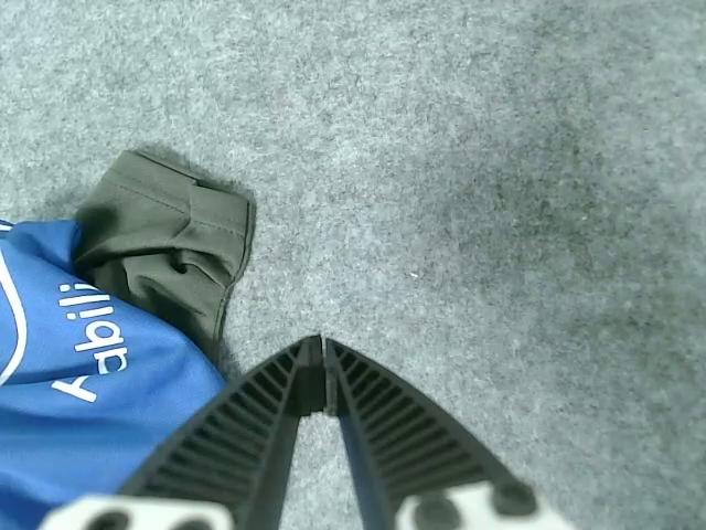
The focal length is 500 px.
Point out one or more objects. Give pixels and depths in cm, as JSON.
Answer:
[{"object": "blue shirt", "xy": [89, 399], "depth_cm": 20.2}, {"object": "crumpled olive shirt", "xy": [171, 244], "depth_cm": 22.2}]

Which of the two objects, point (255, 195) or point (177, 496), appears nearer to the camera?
point (177, 496)

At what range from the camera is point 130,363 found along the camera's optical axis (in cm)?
21.3

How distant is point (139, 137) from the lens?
250 millimetres

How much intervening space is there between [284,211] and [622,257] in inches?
5.79

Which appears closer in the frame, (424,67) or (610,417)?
(610,417)

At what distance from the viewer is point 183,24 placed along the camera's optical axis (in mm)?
248

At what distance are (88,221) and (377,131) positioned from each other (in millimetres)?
144

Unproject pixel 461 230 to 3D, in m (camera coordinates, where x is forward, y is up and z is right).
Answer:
(0.217, 0.016, 0.048)

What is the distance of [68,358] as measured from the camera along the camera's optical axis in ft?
0.696

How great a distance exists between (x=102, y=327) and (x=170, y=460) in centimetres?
14.5

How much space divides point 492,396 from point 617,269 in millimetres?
73

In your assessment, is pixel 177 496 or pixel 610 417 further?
pixel 610 417

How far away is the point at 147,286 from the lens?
220 millimetres

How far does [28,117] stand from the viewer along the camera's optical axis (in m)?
0.263

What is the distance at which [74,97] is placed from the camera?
25.9 cm

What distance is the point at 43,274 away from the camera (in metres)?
0.203

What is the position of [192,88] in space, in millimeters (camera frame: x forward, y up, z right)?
(245, 87, -78)
